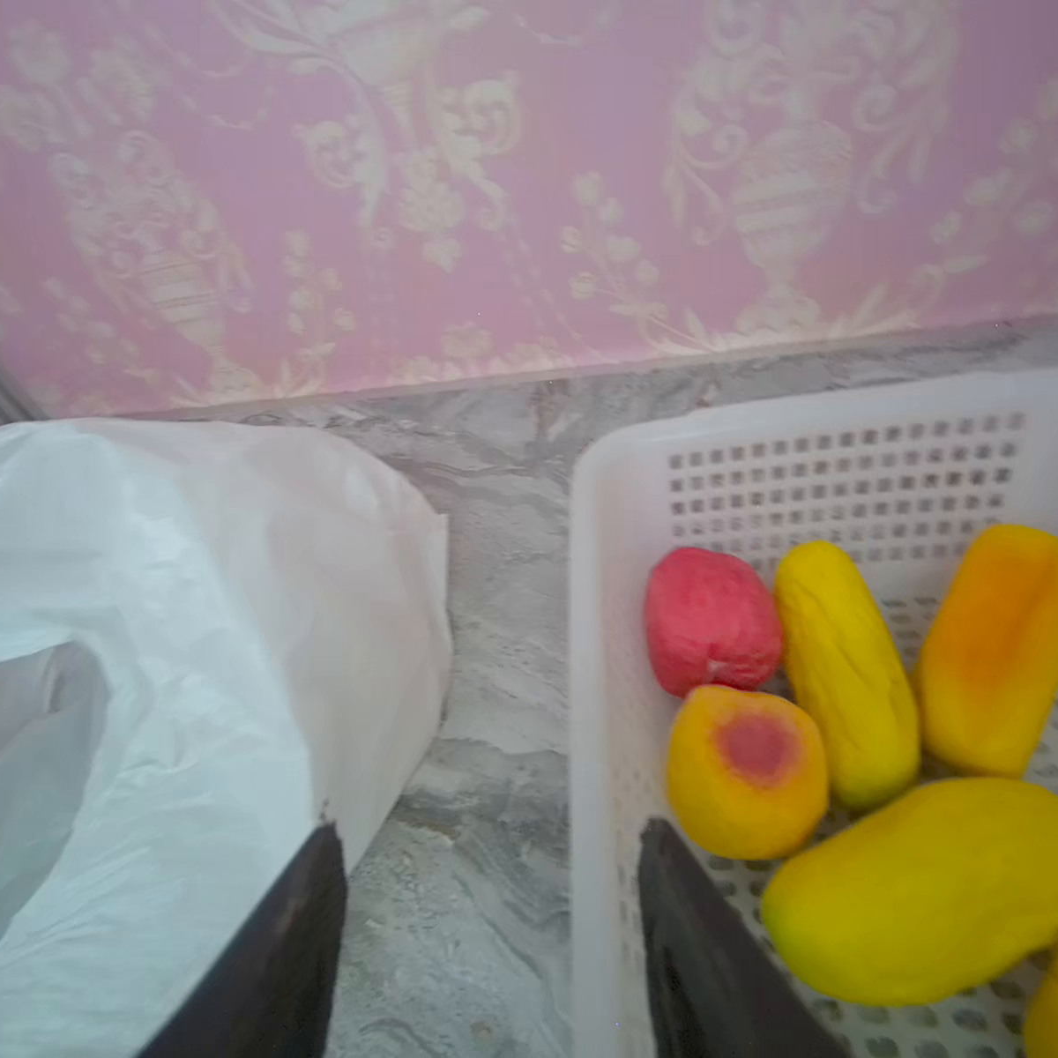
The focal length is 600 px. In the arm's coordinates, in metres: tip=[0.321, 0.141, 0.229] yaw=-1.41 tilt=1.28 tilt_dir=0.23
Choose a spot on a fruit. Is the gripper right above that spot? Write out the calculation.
Fruit: pixel (938, 889)
Where the gripper would land: (581, 996)
Error right in the image ~ 0.120 m
Error up in the image ~ 0.028 m
Image right, in the arm's axes = (cos(yaw), sin(yaw)) = (cos(-1.41), sin(-1.41)) = (0.160, -0.987)
Image up, in the arm's axes = (-sin(yaw), cos(yaw)) = (0.987, 0.160)
Move = error right * image right + error up * image up = 0.120 * (0.160, -0.987) + 0.028 * (0.987, 0.160) = (0.047, -0.114) m
New position = tip + move = (0.321, 0.141) + (0.047, -0.114) = (0.368, 0.027) m
Length of the move = sqrt(0.047**2 + (-0.114)**2) = 0.123 m
Lined up (within 0.02 m)? 0.123 >= 0.02, so no
